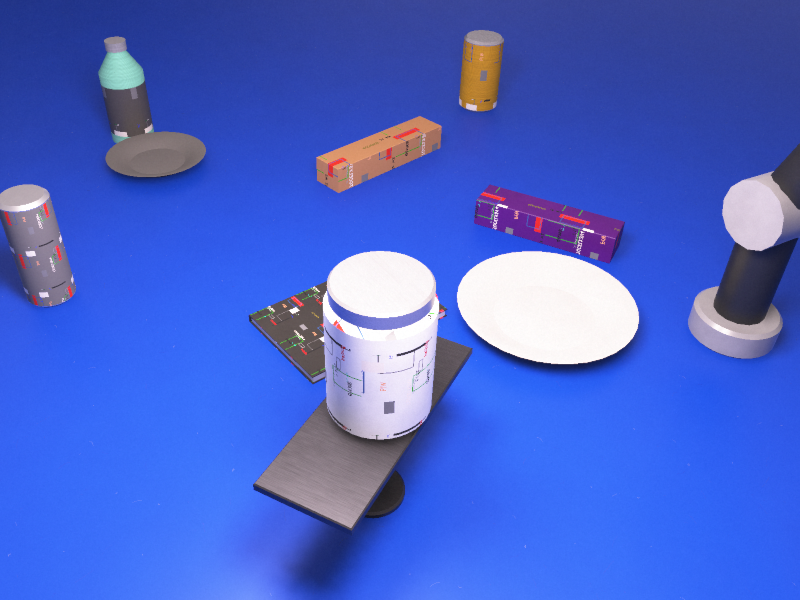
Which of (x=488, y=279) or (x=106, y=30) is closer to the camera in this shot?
(x=488, y=279)

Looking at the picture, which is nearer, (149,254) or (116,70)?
(149,254)

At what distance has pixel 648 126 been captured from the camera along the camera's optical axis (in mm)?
1304

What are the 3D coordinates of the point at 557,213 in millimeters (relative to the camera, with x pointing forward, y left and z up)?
(999, -205, 112)

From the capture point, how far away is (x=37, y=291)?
85.8 cm

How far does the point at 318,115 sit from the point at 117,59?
1.076 ft

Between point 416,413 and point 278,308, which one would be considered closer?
point 416,413

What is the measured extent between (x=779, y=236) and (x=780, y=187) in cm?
4.7

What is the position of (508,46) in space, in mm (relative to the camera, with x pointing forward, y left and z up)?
(1583, -223, 521)

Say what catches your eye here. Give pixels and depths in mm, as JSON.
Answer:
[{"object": "can", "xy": [36, 245], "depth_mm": 823}, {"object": "jar", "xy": [380, 343], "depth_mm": 529}]

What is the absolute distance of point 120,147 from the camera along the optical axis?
115.5 centimetres

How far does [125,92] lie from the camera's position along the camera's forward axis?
113.9 centimetres

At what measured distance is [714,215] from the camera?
1.08 metres

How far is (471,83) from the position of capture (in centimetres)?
129.4

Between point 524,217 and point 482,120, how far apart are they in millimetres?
359

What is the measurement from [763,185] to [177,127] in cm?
88.7

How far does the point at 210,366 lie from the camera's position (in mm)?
810

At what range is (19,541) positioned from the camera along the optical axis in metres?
0.64
